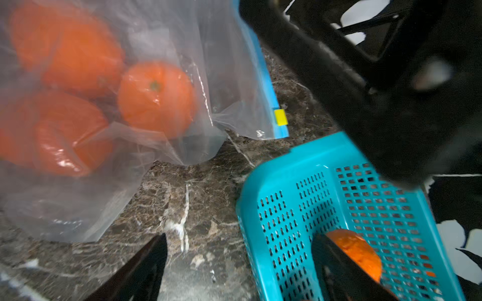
Find the left/right offset of the orange at (146, 83) relative to the tips of the gripper. Use metres.
left 0.084
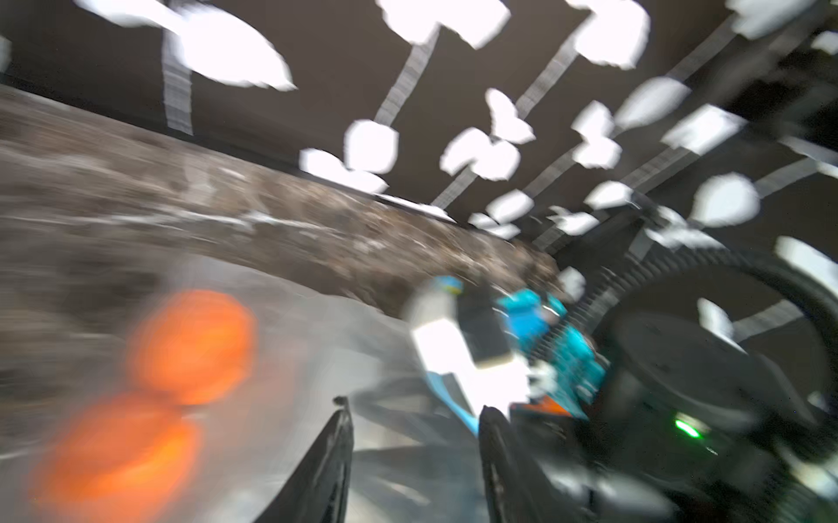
Find the left/right offset of the orange at (115, 469) relative to the tips of the gripper. Use metres.
left 0.200
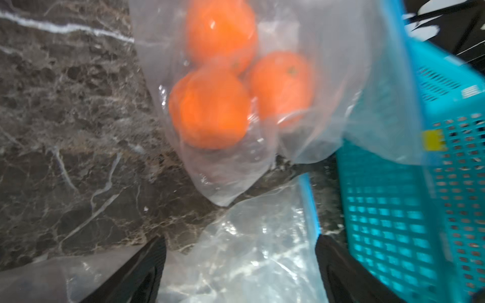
Find the left/right offset of the orange at (221, 30) relative to the tips of the gripper. Use metres.
left 0.015
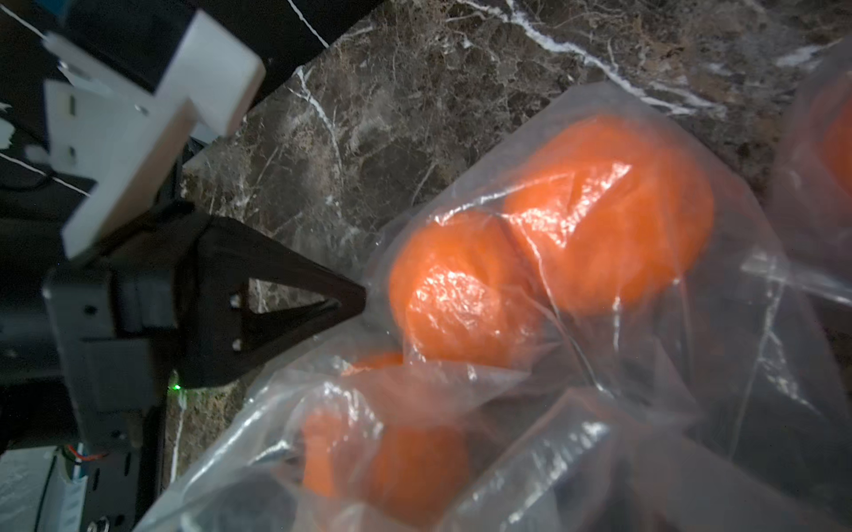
Find the left/right offset of the orange at (459, 287) relative to the tips of the gripper. Use metres.
right 0.015
